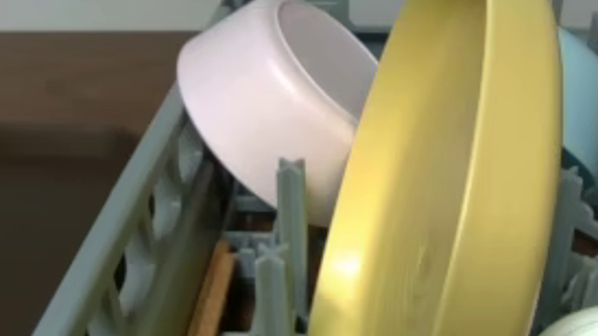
Say how much deeper the spot at pixel [302, 105] sits than the spot at pixel [540, 190]. Measure in millimetres. Roughly is fine. Digits only.
166
Depth estimate for the spot at pixel [243, 86], please. Measure in millimetres. Roughly is fine. Digits only.
300
Which is nearer to us in this shot, the spot at pixel [25, 3] or the spot at pixel [415, 127]?
spot at pixel [415, 127]
Compute the norm of the vector from the spot at pixel [25, 3] to the spot at pixel [249, 101]. Measure in millimetres. Roughly is fine. Digits only.
400
What's the depth of the spot at pixel [238, 173] in this frame in millimetres? Roughly is fine. Digits only.
298
What is the depth value of the spot at pixel [249, 101] in millimetres? Roughly is fine. Digits only.
298
Compute the norm of the vector from the spot at pixel [540, 190] to the spot at pixel [302, 105]. Measure in millimetres. Roughly is fine. Digits only.
175
